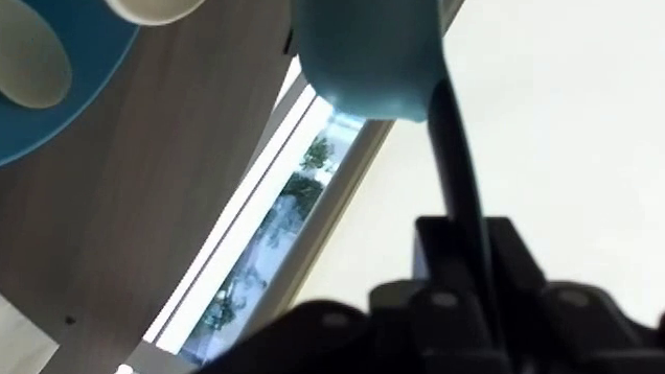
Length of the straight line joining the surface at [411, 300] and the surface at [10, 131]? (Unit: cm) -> Measured in 3D, the distance from the surface at [411, 300] to the surface at [10, 131] is 20.8 centimeters.
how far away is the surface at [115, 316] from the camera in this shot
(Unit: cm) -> The surface at [115, 316] appears at a camera distance of 56.1 centimeters.
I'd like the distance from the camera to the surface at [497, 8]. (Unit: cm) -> The estimated depth of the surface at [497, 8] from the camera is 133.9 centimeters.
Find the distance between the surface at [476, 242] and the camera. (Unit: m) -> The surface at [476, 242] is at a depth of 0.152 meters.
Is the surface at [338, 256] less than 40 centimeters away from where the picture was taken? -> No.
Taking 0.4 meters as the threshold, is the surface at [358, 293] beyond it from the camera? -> Yes.
